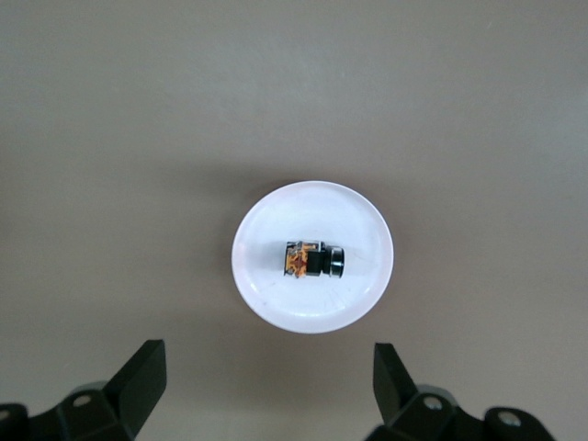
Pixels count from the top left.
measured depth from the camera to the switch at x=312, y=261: 39 cm
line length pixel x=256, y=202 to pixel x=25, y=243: 27 cm
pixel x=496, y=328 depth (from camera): 45 cm
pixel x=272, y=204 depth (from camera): 40 cm
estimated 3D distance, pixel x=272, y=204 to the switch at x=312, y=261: 8 cm
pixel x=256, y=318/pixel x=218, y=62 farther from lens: Pixel x=256, y=318
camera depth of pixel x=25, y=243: 41 cm
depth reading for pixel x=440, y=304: 44 cm
